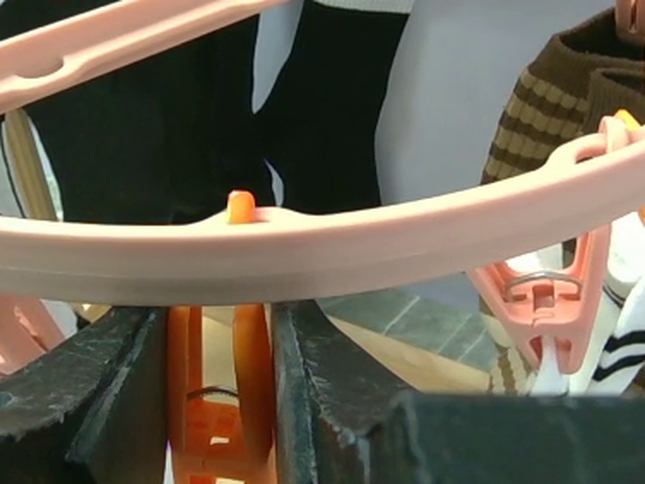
the spot at (41, 274) vs the orange clip @ (218, 469), which is further away
Reply in plain English. Probably the orange clip @ (218, 469).
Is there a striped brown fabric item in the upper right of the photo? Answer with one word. Yes
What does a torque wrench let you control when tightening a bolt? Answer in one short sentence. It lets you control how much turning force is applied to the bolt.
What's the distance to the spot at (59, 137) from the camera position in cm? Reply in plain English. The depth is 34.4 centimeters.
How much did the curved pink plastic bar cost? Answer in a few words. Can't tell from the photo.
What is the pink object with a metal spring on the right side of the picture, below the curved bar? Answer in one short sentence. It is a pink plastic clothes peg.
